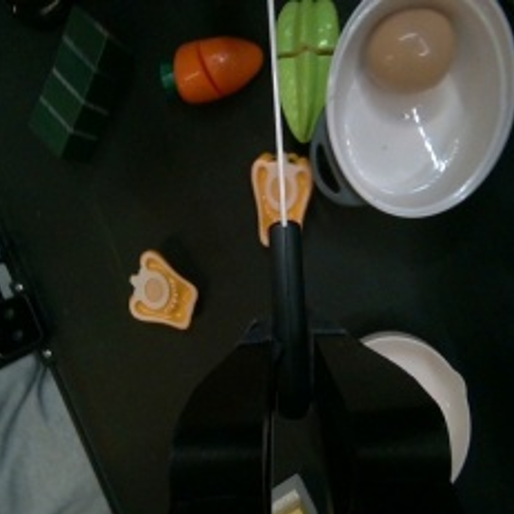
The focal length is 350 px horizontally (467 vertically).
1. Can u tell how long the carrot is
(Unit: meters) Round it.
0.07 m.
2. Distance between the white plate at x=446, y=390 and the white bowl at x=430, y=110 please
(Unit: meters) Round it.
0.16 m.
